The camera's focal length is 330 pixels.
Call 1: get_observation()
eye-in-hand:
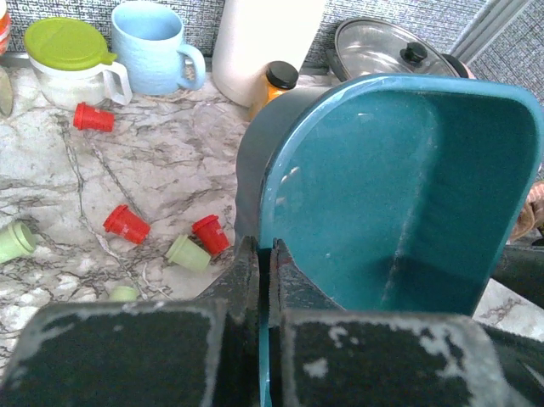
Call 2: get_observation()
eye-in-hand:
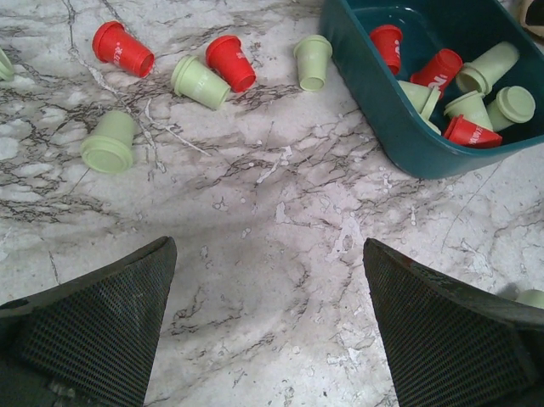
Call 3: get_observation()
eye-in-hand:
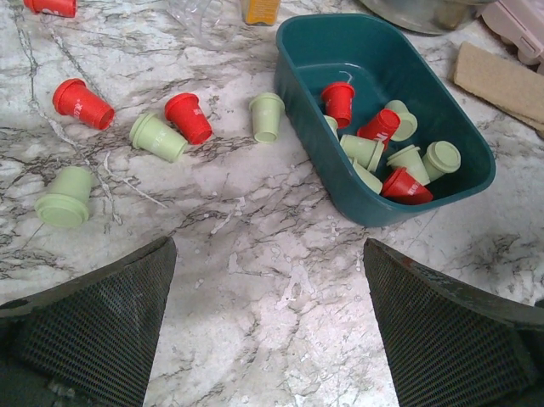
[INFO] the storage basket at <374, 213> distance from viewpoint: 28 centimeters
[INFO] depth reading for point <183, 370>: 24 centimeters
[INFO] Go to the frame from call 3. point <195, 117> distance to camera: 31 centimeters
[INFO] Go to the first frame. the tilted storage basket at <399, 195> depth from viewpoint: 22 centimeters
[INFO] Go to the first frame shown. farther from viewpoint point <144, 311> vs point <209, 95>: point <209, 95>
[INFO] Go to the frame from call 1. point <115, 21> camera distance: 41 centimeters
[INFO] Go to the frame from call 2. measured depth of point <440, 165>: 26 centimeters
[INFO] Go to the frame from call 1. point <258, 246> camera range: 12 centimeters
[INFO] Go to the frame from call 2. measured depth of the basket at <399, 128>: 26 centimeters
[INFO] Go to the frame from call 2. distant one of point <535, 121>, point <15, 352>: point <535, 121>
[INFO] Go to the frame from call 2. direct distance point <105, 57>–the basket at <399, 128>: 25 centimeters
